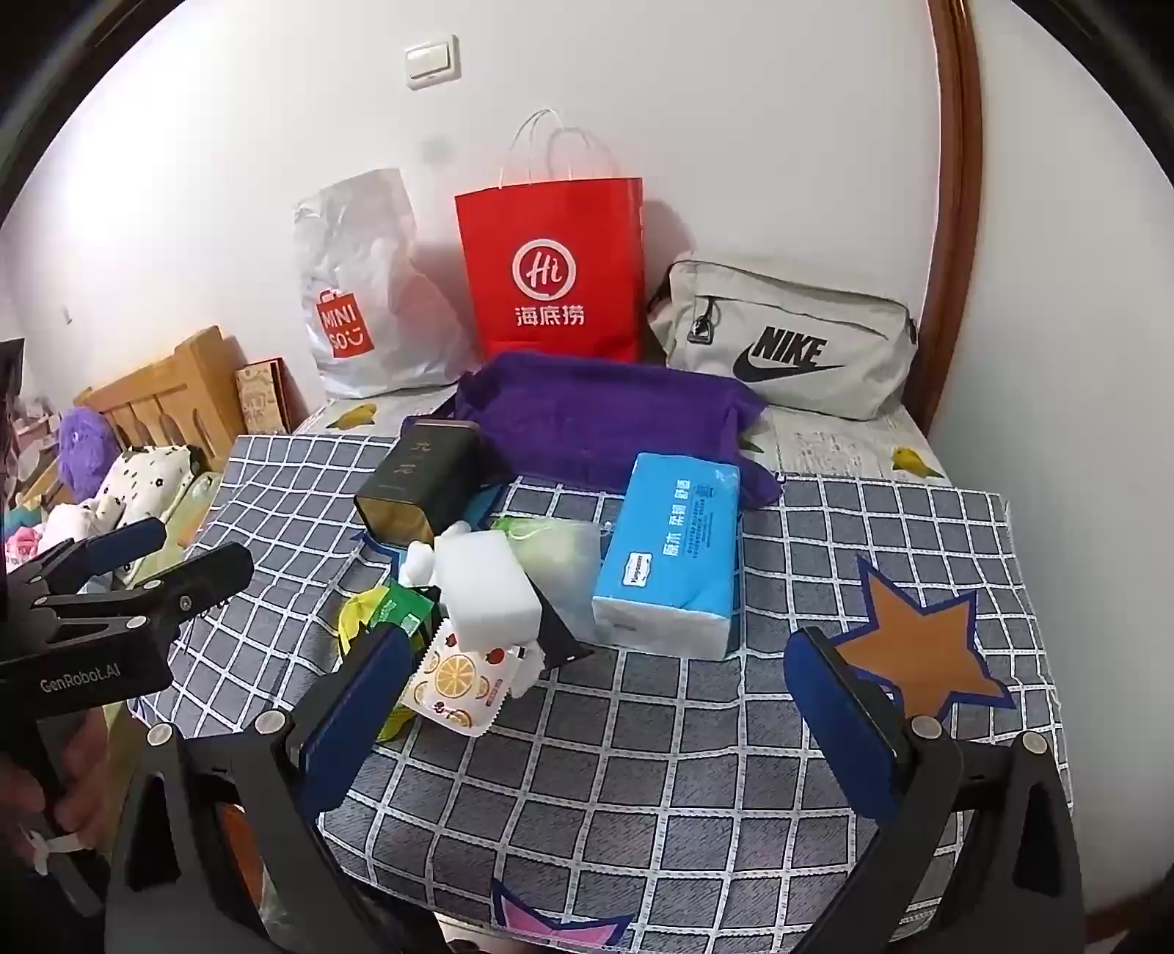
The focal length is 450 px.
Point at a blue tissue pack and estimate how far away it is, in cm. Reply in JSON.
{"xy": [662, 597], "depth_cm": 27.1}
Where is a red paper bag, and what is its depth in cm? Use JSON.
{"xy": [552, 253], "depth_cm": 51.2}
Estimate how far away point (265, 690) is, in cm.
26.7
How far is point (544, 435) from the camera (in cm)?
50.2
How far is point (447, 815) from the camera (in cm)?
21.4
